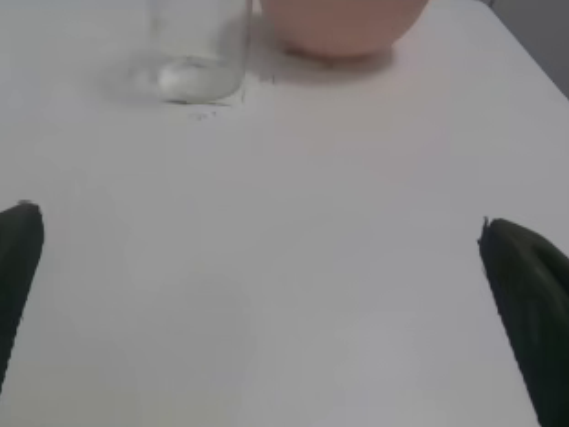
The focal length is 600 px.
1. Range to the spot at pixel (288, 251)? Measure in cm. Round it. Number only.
32
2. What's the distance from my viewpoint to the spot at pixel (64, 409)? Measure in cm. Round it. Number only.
23
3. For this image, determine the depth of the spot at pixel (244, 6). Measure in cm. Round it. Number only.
42
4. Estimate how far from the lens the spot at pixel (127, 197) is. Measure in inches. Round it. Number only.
14
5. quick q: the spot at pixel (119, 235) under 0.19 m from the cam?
nope
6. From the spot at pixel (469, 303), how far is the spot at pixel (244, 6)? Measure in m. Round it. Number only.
0.25
